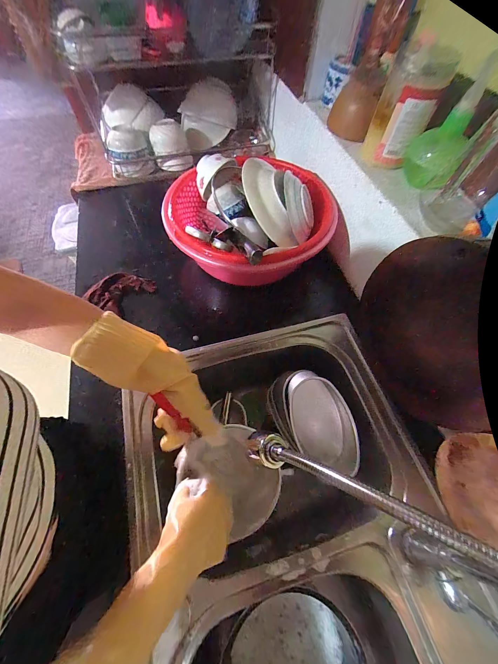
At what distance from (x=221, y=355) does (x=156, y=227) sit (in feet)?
2.01

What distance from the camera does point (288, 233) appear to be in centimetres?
54.7

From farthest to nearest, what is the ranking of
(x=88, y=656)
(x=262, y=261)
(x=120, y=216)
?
(x=120, y=216)
(x=262, y=261)
(x=88, y=656)

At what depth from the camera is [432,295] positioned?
403 millimetres

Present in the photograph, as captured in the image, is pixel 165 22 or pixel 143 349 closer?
pixel 143 349

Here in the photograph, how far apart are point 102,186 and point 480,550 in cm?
107.2

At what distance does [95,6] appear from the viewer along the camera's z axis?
1.817 feet

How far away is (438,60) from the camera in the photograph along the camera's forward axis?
14.40 inches

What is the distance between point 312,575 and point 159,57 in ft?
3.46

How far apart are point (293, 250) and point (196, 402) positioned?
327mm

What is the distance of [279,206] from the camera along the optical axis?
514 mm

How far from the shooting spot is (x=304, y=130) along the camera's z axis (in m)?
0.70

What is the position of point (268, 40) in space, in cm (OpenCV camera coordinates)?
(4.7, -70.5, 62.8)

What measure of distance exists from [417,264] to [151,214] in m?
0.81

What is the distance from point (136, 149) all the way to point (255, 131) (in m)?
0.38

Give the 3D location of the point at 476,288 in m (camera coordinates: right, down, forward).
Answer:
(0.311, -0.060, 0.355)

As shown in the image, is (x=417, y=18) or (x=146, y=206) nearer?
(x=417, y=18)

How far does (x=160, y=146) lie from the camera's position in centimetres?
77.3

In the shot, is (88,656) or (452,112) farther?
(452,112)

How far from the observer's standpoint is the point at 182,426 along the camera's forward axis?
42.9 centimetres

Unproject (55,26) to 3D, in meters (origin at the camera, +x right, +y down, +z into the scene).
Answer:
(-0.423, -0.667, 0.567)

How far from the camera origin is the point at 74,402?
0.48 m

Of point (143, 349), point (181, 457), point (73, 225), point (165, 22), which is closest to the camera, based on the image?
point (143, 349)
